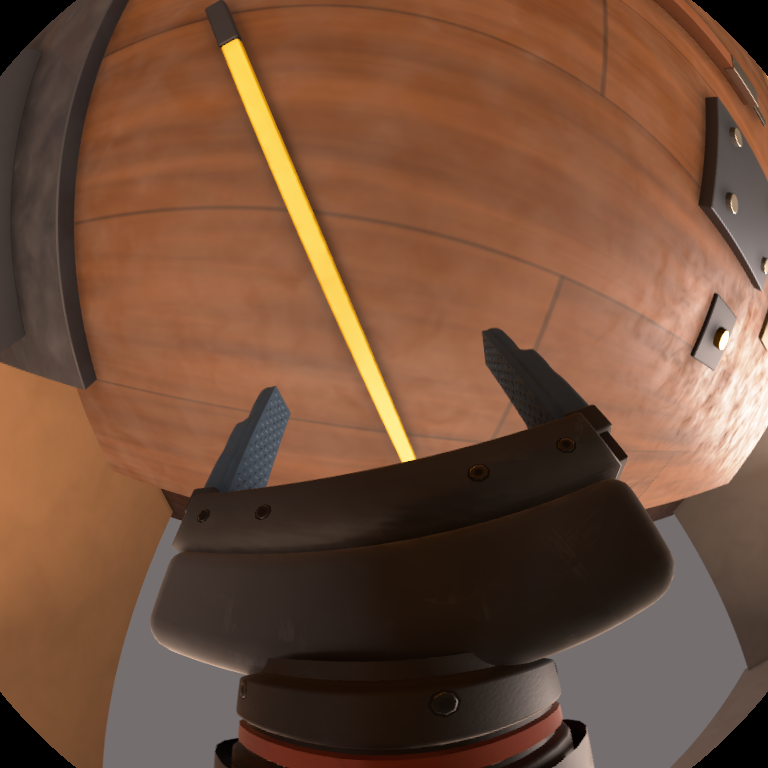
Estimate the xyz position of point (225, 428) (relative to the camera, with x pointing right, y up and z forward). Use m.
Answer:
(-0.134, -0.038, 0.225)

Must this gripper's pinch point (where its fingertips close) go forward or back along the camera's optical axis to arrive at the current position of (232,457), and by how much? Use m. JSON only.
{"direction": "back", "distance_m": 0.047}

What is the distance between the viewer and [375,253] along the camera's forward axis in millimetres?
161

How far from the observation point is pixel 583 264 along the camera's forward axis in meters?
0.16

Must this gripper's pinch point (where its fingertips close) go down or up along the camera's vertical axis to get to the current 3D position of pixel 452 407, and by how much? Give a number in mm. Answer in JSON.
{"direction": "down", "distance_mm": 23}

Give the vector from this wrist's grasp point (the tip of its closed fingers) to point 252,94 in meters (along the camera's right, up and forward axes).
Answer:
(-0.071, 0.156, -0.056)

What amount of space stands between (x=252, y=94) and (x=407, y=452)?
10.71 inches

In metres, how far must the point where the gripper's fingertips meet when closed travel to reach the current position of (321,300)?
0.06

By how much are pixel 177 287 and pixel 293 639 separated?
0.685 ft

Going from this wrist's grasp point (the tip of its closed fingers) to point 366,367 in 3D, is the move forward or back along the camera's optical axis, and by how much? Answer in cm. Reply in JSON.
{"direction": "forward", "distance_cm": 3.9}

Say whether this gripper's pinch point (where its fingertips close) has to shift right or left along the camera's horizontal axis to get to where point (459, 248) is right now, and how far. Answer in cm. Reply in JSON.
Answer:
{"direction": "right", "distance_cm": 4.7}

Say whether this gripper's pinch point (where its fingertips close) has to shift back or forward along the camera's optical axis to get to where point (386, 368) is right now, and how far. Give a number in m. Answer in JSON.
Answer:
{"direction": "forward", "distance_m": 0.049}

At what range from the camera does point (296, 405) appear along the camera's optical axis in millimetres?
215

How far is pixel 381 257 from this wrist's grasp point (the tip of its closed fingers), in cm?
7.0

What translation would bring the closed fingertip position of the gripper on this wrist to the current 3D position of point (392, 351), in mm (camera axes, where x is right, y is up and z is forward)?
(8, 16, 43)

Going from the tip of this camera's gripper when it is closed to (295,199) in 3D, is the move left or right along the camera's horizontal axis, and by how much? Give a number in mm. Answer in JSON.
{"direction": "left", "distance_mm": 46}

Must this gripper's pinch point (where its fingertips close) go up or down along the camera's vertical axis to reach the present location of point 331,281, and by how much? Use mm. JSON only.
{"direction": "up", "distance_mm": 54}

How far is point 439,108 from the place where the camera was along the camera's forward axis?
0.11m

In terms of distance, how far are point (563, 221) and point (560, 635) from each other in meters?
0.21

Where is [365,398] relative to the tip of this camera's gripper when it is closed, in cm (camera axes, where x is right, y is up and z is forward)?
(-1.1, -1.6, 6.1)
